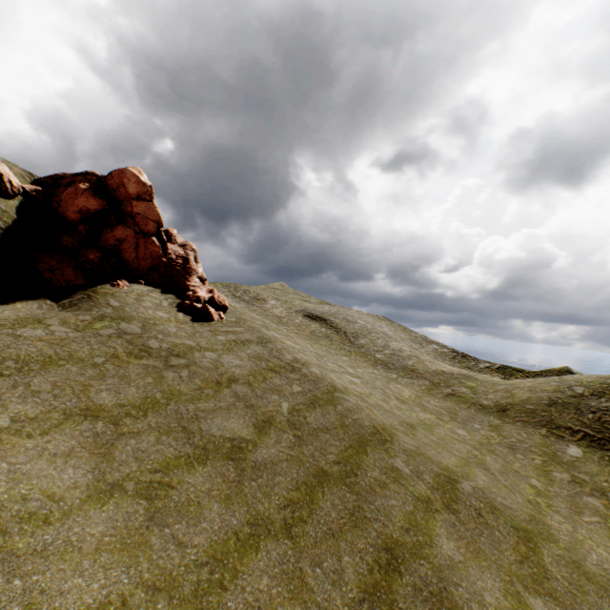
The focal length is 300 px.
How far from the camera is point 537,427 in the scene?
22469 millimetres

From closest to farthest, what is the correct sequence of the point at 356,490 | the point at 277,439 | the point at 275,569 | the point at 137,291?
the point at 275,569 → the point at 356,490 → the point at 277,439 → the point at 137,291

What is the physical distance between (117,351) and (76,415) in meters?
4.26

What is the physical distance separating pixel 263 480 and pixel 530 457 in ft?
60.7

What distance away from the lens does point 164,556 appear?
7723 millimetres

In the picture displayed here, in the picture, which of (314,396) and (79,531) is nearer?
(79,531)

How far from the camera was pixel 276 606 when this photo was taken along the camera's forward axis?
7562 millimetres

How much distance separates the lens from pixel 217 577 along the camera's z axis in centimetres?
773

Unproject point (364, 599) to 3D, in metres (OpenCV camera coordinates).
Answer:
(1.61, 7.96, 8.26)

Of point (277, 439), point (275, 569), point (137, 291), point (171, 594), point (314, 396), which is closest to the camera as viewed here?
point (171, 594)

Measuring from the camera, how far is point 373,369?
31500 millimetres

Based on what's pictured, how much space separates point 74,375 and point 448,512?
15581 millimetres

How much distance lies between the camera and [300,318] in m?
43.4

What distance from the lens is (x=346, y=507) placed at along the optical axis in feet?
34.9

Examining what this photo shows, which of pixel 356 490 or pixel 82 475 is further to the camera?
pixel 356 490

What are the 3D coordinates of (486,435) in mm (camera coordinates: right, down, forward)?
(12725, 9118, 21375)

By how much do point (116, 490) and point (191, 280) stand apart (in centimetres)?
1685

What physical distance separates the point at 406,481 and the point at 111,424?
37.7 feet

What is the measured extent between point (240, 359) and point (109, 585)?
11.1 m

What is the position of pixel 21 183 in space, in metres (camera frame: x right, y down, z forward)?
(-18.91, -8.11, 20.34)

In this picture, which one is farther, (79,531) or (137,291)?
(137,291)

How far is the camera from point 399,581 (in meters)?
8.80

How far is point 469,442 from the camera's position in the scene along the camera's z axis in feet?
63.7
